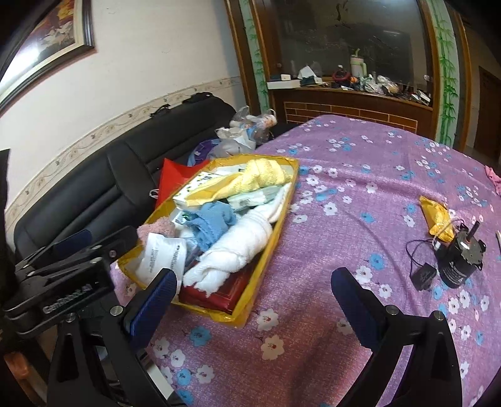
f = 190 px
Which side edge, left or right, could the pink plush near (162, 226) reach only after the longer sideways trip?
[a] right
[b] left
a
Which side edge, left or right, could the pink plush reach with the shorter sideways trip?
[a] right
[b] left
b
